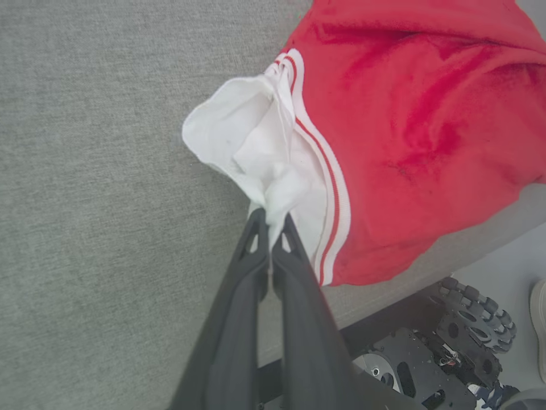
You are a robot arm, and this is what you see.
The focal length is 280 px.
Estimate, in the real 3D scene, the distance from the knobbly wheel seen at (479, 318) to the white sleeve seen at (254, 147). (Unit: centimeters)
About 56.2 centimeters apart.
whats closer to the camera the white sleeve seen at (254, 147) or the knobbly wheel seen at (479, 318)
I'd say the white sleeve.
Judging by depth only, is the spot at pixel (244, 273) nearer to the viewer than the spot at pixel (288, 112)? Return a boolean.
true
